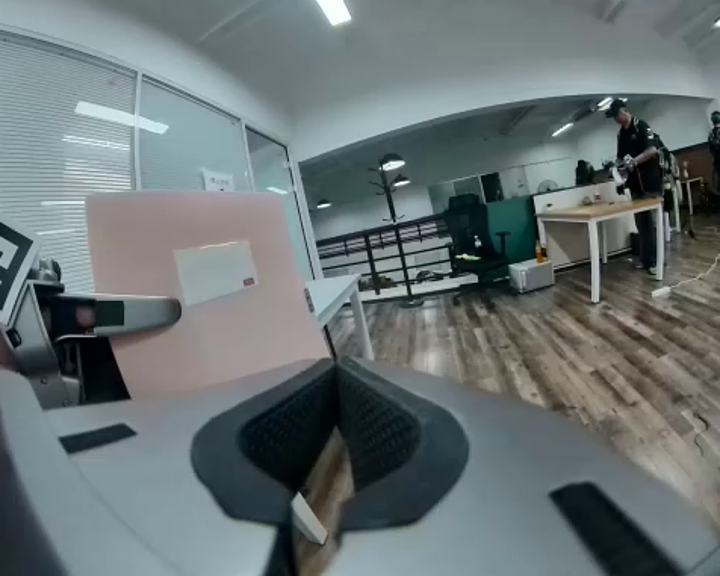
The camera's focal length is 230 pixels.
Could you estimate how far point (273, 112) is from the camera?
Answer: Around 2.17 m.
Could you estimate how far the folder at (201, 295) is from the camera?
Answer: Around 0.19 m.
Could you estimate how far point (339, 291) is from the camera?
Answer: Around 1.03 m.
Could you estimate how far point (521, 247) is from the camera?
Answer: Around 2.37 m.
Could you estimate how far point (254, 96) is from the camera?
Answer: Around 1.82 m.
